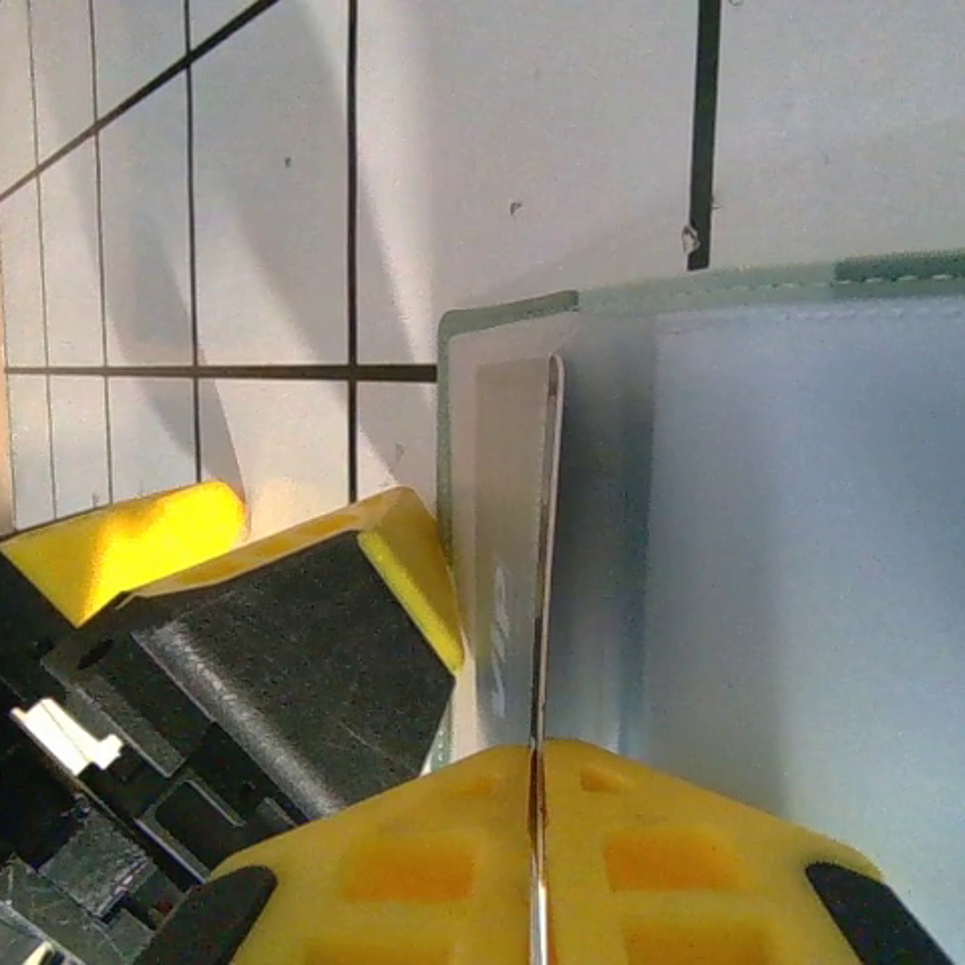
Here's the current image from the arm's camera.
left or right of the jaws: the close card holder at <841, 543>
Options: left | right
right
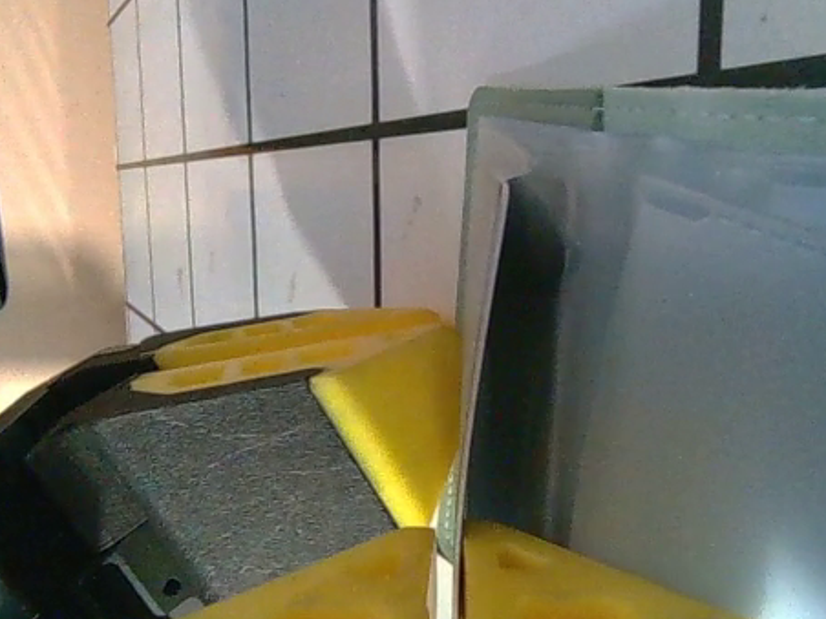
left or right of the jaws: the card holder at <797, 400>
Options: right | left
right
